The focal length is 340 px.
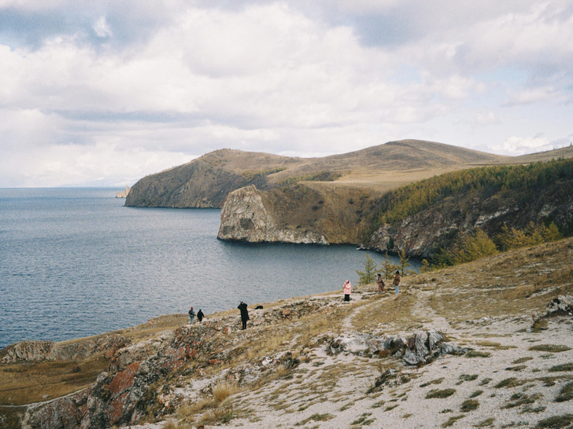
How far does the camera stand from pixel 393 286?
1417 inches

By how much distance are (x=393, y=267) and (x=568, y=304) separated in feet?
161

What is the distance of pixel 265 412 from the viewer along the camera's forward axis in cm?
1257

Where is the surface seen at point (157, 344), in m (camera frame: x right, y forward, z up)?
(-12.36, 32.31, -12.43)

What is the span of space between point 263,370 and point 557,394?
13942 mm

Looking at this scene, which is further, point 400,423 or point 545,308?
point 545,308

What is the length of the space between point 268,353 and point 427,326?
9.59 m

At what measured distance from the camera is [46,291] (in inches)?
2918

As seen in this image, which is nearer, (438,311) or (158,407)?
(158,407)

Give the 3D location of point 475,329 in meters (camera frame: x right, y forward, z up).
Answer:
(9.47, 17.02, -5.80)

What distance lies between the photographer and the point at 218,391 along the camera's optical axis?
1656cm

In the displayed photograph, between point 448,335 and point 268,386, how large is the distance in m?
8.83

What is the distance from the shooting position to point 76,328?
187ft

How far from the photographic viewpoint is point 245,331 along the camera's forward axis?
27641 mm

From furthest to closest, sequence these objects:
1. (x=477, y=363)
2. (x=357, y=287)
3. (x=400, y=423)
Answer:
(x=357, y=287) → (x=477, y=363) → (x=400, y=423)

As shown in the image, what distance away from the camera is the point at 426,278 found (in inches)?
1404

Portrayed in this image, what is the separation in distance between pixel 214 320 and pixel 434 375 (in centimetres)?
2275

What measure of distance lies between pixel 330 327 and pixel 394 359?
932 centimetres

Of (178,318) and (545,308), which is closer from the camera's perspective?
(545,308)

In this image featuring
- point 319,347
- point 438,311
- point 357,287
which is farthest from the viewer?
point 357,287

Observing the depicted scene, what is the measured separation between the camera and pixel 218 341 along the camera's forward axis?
2669 centimetres

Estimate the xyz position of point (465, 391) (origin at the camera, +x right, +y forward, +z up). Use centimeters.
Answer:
(504, 953, -500)

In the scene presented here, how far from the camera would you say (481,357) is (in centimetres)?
1202
